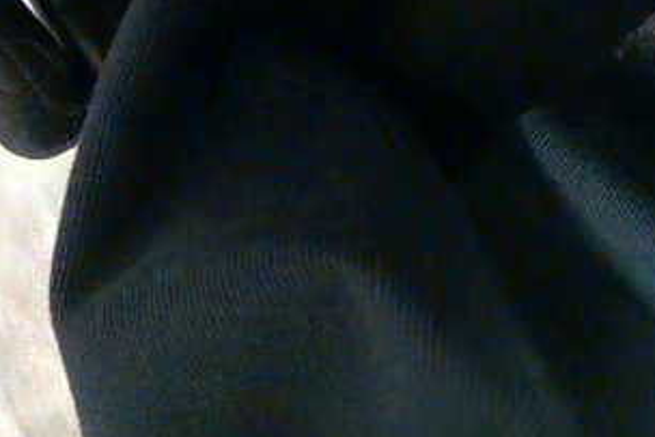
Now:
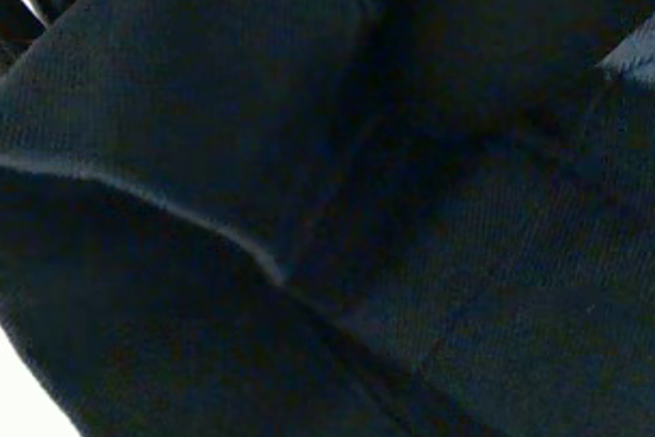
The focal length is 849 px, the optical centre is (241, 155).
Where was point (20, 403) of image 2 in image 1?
out of view
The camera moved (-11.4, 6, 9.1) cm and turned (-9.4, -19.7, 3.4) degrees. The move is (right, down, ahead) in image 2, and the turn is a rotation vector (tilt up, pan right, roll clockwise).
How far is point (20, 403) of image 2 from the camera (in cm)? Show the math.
Same point in image 1: out of view, so can't triangulate
Depth by eye ≈ 58.8 cm
